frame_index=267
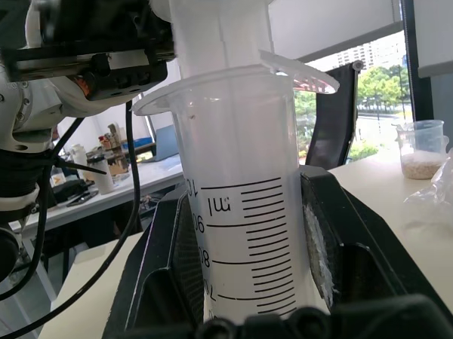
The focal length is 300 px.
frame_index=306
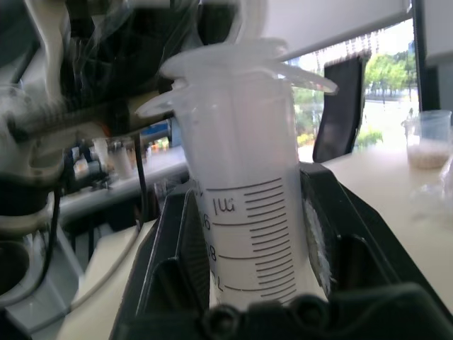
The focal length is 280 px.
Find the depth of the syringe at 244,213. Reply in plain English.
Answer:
The distance from the camera to the syringe at 244,213 is 7.4 cm.
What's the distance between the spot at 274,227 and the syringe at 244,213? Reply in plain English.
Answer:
A string stretched from the spot at 274,227 to the syringe at 244,213 would measure 0.9 cm.
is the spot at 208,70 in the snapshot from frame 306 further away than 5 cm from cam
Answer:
yes
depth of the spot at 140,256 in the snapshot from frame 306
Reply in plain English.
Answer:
From the look of it, the spot at 140,256 in the snapshot from frame 306 is 6.6 cm from the camera.
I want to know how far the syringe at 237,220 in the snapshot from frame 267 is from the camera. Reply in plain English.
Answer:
In camera coordinates, the syringe at 237,220 in the snapshot from frame 267 has a depth of 7.6 cm.
